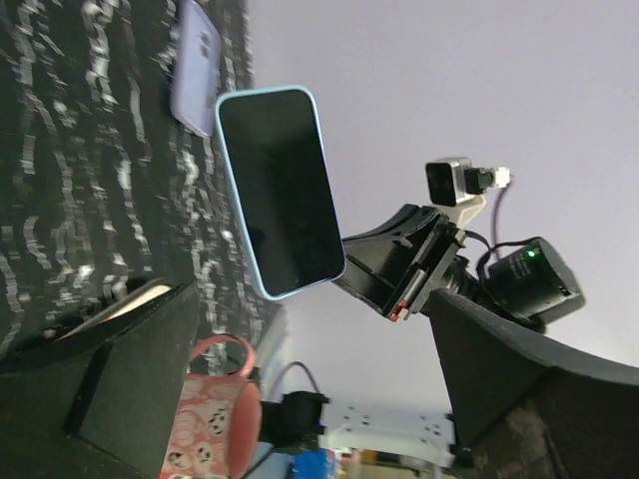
depth excess of the point at 286,340 over the point at 237,327: 28.4 cm
spatial distance the flat lilac phone seen at 195,65 to the point at 100,325: 46.6 cm
the point at 360,303 camera range: 88.3 cm
estimated 3D distance, the point at 598,456 to the point at 360,303: 82.9 cm
distance from camera to the flat lilac phone seen at 195,65: 48.3 cm
depth reading for the point at 100,325: 9.8 cm
